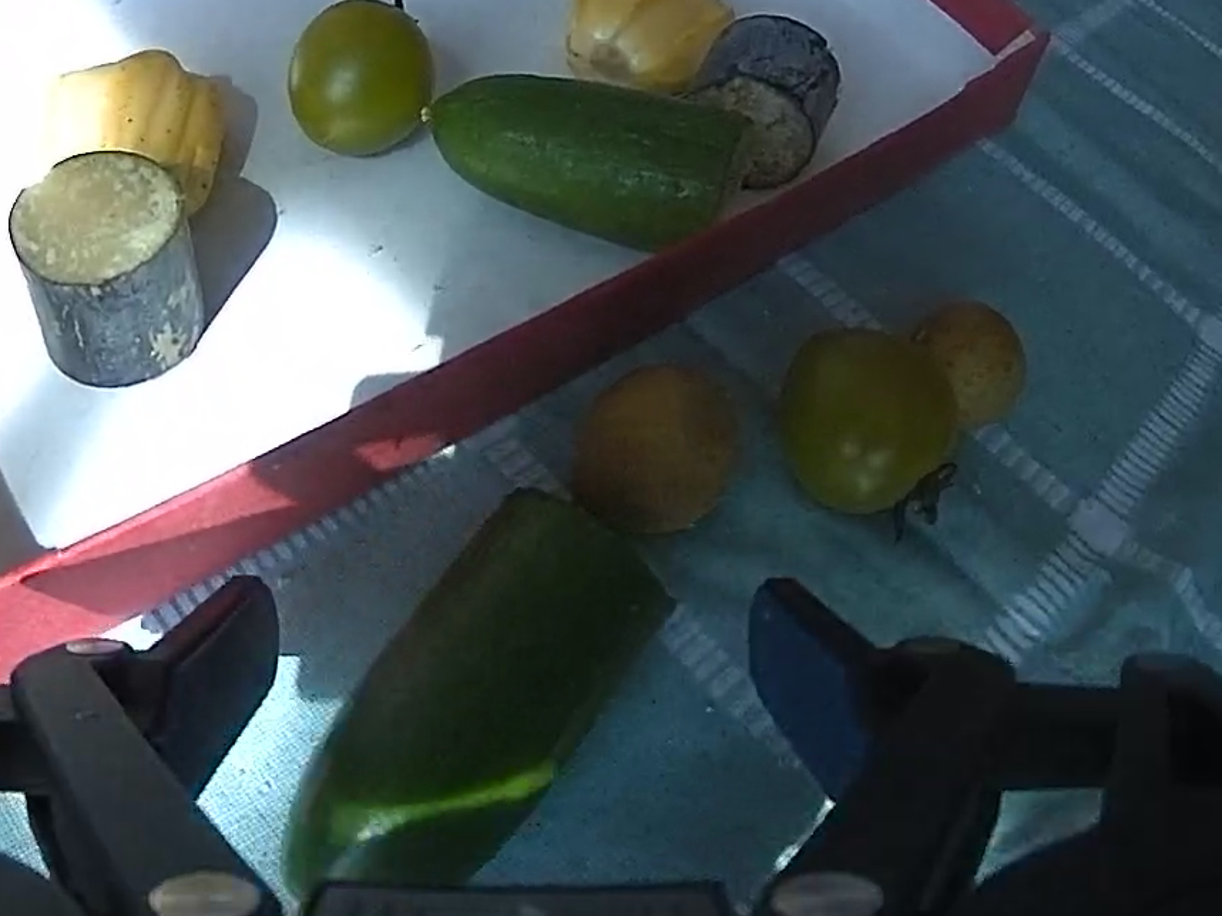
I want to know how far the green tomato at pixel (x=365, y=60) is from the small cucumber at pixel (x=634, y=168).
approximately 65 mm
